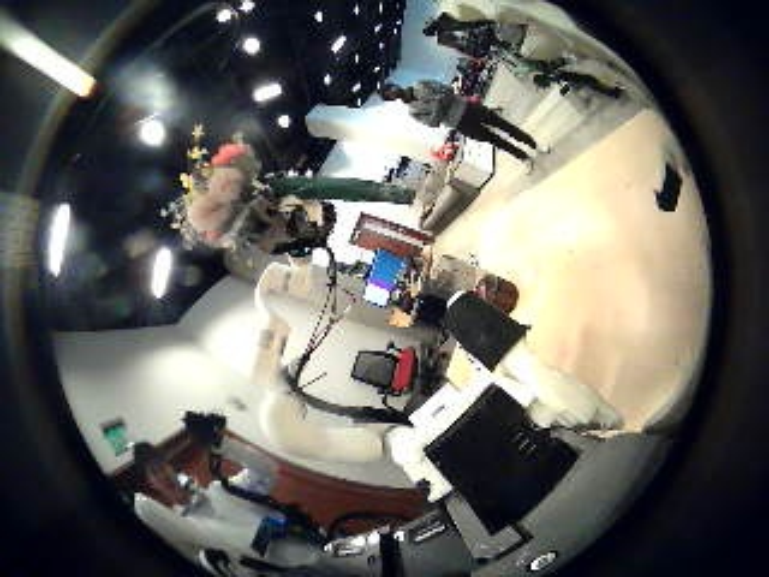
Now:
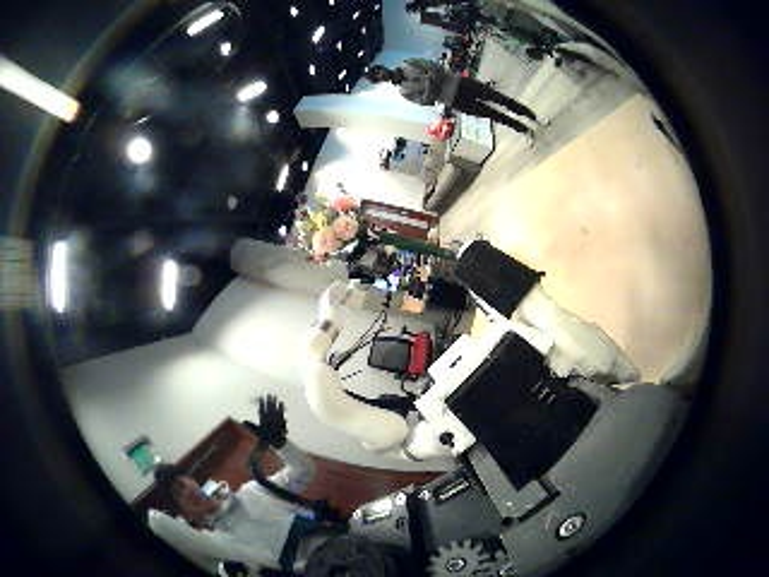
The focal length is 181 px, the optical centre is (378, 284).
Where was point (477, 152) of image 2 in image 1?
[476, 176]
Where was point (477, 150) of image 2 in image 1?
[476, 174]
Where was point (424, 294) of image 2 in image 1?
[412, 310]
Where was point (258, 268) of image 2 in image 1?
[250, 269]
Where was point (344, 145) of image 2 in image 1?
[349, 158]
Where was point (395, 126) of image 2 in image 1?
[401, 143]
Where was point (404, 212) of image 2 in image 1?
[401, 229]
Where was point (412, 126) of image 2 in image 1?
[417, 145]
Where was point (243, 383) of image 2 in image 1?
[224, 383]
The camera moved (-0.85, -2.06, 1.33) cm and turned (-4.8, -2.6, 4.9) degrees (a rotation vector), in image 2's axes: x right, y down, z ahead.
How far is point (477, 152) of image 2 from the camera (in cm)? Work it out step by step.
Same point in image 1: (476, 176)
Lens distortion: too large to triangulate
Estimated depth ≈ 204.7 cm
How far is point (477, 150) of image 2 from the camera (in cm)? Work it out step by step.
Same point in image 1: (476, 174)
Lens distortion: too large to triangulate
Estimated depth ≈ 200.5 cm
